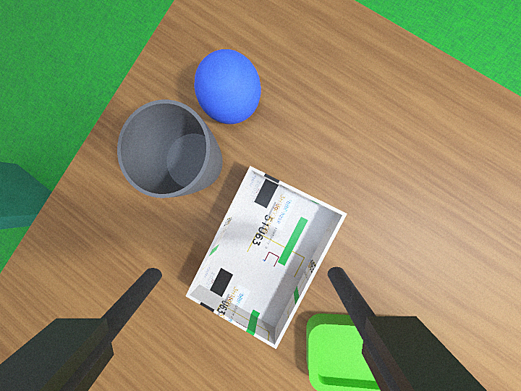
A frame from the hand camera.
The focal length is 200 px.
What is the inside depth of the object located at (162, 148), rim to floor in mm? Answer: 50 mm
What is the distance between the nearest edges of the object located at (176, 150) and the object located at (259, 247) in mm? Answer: 24 mm
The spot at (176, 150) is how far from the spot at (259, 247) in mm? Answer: 129 mm
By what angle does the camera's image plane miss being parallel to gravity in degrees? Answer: 84°
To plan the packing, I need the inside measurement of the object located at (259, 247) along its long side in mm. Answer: 126 mm
